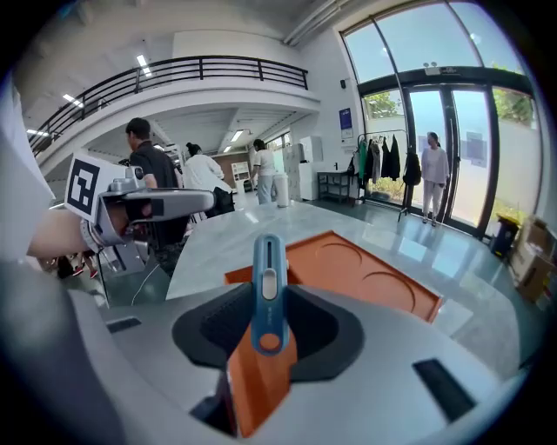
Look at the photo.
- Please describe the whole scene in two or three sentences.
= The photo shows a bright indoor space with white walls, an upper level with a dark railing, and tall glass doors on the right. In the foreground, a gripper holds a blue object with a light-coloured slider near a pale table with an orange tray on it. Several people stand in the background, and clothes hang on a rack near the doors.
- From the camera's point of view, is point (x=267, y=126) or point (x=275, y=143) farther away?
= point (x=275, y=143)
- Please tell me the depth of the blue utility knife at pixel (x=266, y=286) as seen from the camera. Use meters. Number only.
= 0.11
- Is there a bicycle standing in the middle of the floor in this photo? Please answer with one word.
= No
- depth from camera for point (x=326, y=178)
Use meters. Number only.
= 3.11
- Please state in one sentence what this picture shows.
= A gripper with black fingers holds a blue tool resembling a utility knife in front of a table bearing an orange tray, with several people in the room beyond.
